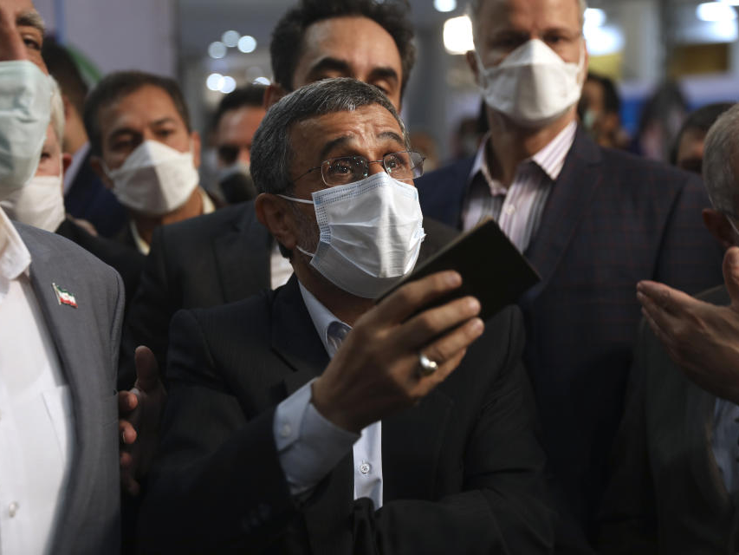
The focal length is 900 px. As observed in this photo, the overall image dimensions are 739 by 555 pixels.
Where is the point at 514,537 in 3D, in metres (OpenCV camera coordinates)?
(0.31, 0.56, 1.95)

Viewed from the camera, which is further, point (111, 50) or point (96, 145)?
point (111, 50)

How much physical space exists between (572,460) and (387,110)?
4.12 feet

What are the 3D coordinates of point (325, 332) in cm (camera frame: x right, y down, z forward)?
(-10, 13, 211)

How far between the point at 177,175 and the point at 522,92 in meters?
1.51

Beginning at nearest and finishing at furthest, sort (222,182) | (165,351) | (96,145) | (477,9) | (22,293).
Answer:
(22,293)
(165,351)
(477,9)
(96,145)
(222,182)

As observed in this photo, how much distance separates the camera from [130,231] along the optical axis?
12.5 ft

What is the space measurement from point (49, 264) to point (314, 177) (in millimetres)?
623

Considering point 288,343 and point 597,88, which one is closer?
point 288,343

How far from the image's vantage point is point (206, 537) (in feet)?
5.72

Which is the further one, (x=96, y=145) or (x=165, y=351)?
(x=96, y=145)

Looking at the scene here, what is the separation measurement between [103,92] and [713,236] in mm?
2532

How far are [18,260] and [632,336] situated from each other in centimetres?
181

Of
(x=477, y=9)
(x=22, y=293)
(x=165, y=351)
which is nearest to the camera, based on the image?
(x=22, y=293)

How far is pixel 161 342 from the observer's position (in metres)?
2.66

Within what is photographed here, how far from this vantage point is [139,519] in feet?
6.14

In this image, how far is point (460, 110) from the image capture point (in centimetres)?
1461

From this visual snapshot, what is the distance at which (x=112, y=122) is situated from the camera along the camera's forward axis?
3.79 meters

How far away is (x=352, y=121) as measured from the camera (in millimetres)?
2125

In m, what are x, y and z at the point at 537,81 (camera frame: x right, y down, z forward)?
(0.57, -0.66, 3.05)

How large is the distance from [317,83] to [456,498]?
1.03 m

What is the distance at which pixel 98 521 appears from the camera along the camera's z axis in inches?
70.3

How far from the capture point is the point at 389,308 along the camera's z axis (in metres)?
1.51
